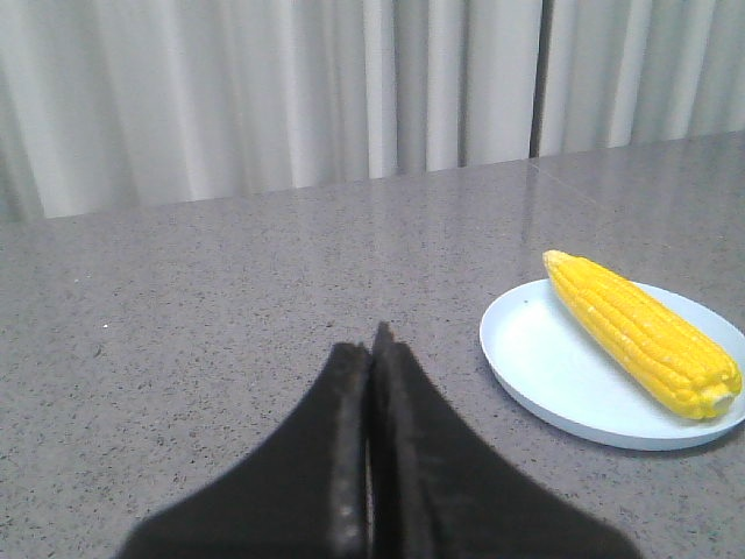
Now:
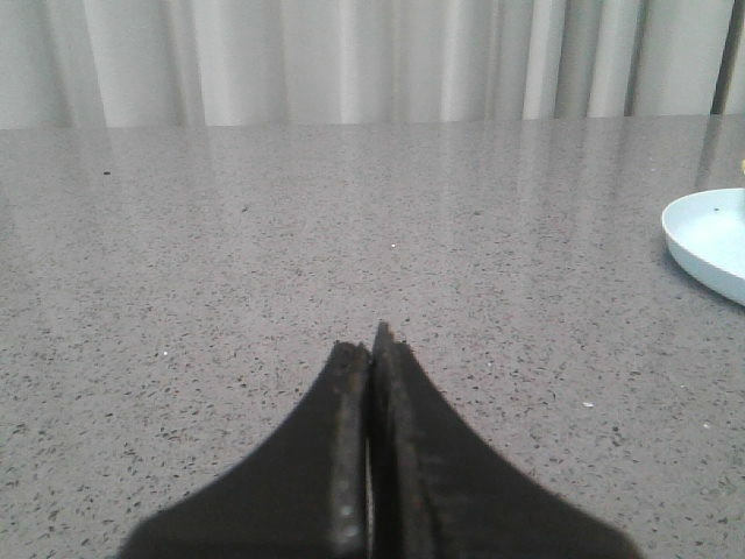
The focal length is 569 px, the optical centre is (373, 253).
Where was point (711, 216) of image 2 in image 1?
[522, 306]
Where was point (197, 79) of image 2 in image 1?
[28, 176]
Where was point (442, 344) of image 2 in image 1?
hidden
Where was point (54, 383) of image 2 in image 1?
out of view
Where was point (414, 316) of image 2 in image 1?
hidden
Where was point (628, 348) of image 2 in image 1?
hidden
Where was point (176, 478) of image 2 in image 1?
out of view
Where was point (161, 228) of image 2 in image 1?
[10, 399]
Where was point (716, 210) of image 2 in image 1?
[525, 302]
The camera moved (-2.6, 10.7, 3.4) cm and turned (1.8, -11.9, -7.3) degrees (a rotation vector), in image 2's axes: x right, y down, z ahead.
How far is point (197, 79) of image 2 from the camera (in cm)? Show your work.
In image 1: (28, 176)
Lens distortion: small
Corrected for the turn = (28, 176) rotated by (-1.8, 11.9, 7.3) degrees = (184, 168)
Parallax in y = 168 − 79 = 89 px
Pixels from centre = 168 − 253 = -85 px
Depth = (focal length × move down − pixels from centre × move ahead) / parallax = (569 × 10.7 − (-85) × 3.4) / 89 = (6088.3 − (-289)) / 89 = 6377.3 / 89 = 71.7 cm
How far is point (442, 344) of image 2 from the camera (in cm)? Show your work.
In image 1: hidden, so can't triangulate
Depth ≈ 27.4 cm
